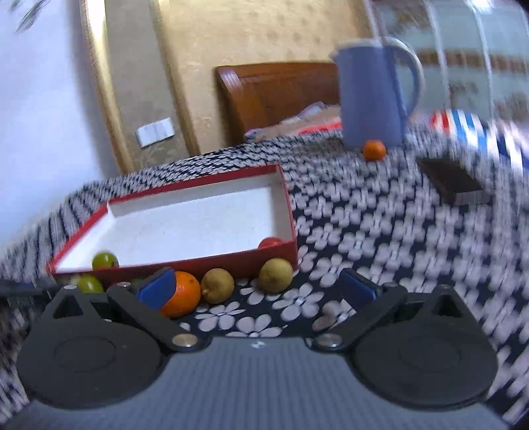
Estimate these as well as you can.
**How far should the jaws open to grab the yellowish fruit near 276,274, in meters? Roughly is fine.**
0.03

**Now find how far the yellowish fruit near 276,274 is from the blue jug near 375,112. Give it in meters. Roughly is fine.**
0.41

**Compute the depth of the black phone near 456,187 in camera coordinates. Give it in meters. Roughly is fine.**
0.25

